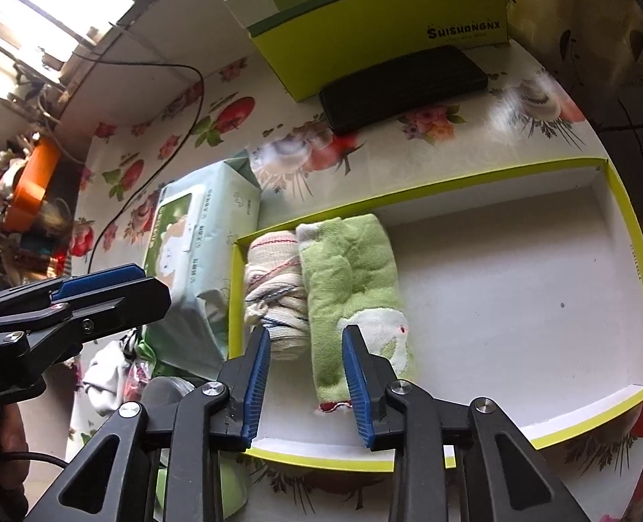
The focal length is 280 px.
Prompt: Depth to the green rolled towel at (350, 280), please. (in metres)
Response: It's 0.153 metres away.

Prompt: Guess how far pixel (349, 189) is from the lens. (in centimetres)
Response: The camera is 21.8 centimetres from pixel (349, 189).

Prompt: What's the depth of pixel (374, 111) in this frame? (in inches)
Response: Close to 8.8 inches.

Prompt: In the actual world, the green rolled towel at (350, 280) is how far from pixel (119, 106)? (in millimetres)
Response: 588 millimetres

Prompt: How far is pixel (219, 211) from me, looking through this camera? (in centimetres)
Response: Roughly 19.1 centimetres.

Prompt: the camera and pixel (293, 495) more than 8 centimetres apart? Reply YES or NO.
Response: YES

